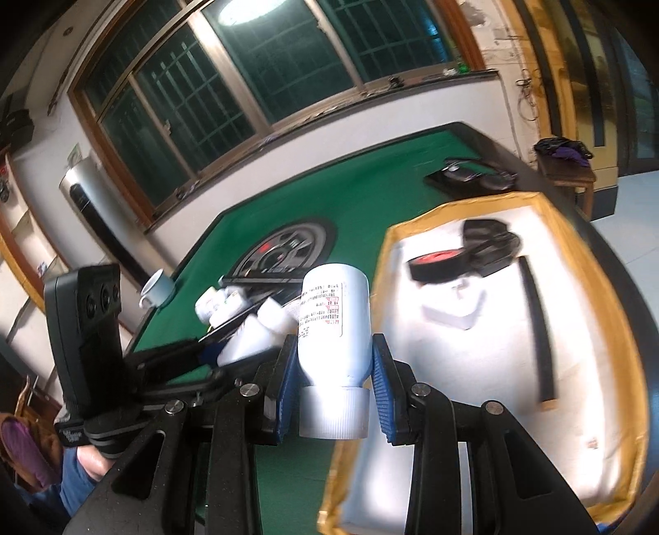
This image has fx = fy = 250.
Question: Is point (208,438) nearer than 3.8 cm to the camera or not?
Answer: No

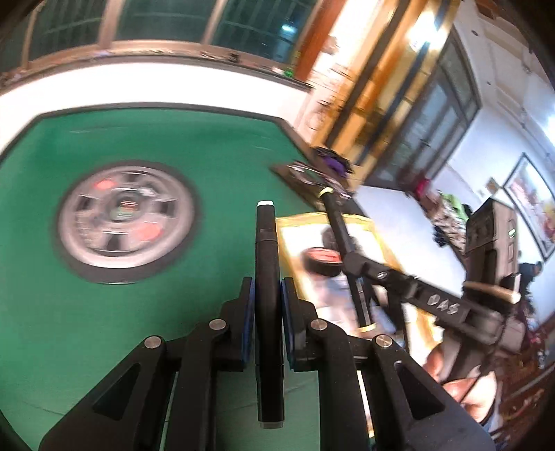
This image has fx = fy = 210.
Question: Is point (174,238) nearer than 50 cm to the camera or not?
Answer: Yes

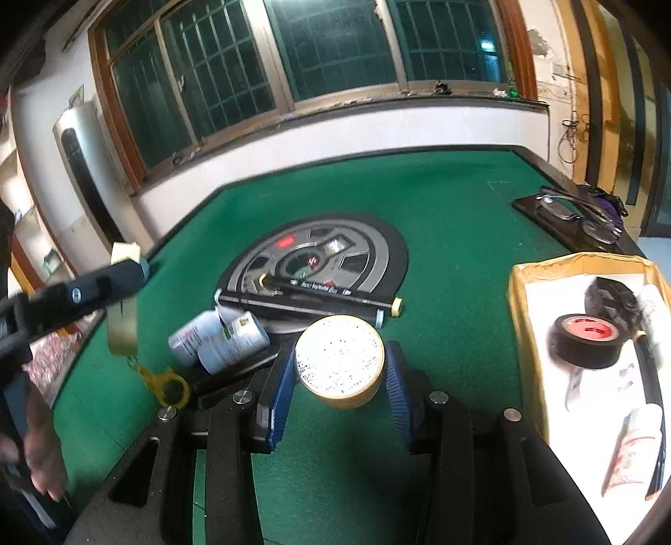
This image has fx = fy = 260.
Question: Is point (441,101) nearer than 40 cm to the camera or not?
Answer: No

